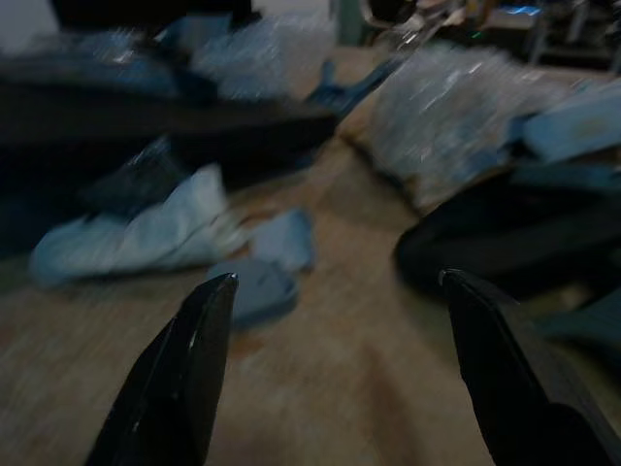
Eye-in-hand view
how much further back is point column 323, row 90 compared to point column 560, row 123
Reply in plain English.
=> Relative to point column 560, row 123, point column 323, row 90 is further back by 10.3 centimetres.
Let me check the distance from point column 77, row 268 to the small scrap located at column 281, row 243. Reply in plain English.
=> The direct distance between point column 77, row 268 and the small scrap located at column 281, row 243 works out to 9.4 centimetres.
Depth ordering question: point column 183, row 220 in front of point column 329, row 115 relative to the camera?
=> yes
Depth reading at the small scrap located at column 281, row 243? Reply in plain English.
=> In this image, the depth of the small scrap located at column 281, row 243 is roughly 19.6 centimetres.
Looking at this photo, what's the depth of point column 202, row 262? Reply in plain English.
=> The z-distance from the camera to point column 202, row 262 is 18.8 centimetres.
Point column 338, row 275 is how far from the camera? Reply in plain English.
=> Point column 338, row 275 lies at roughly 18.1 centimetres from the camera.
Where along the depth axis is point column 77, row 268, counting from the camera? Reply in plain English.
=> Point column 77, row 268 lies at roughly 18.1 centimetres from the camera.
